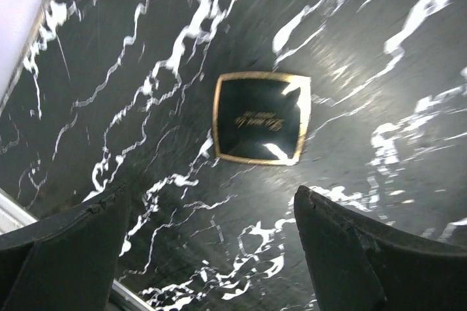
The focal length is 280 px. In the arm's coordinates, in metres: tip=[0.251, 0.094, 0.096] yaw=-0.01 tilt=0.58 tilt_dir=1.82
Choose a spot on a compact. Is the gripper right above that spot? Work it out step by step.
Compact: at (262, 118)
Spot straight below the gripper: (227, 154)
Offset right in the image ≈ 0.024 m
Offset up in the image ≈ 0.028 m
Image right, in the arm's axes = (cos(yaw), sin(yaw)) = (cos(-0.01), sin(-0.01)) = (1.000, -0.010)
Image up, in the arm's axes = (-sin(yaw), cos(yaw)) = (0.010, 1.000)
Move = offset right × image right + offset up × image up = 0.024 × (1.000, -0.010) + 0.028 × (0.010, 1.000) = (0.024, 0.028) m
New position = tip + move = (0.251, 0.094) + (0.024, 0.028) = (0.275, 0.122) m
Distance to move = √(0.024² + 0.028²) = 0.037 m
Lined up (within 0.02 m)? 0.037 ≥ 0.02, so no
